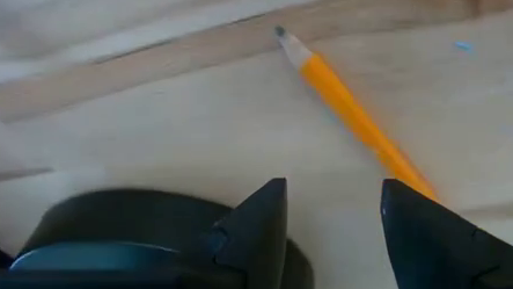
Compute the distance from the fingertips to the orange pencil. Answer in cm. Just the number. 4
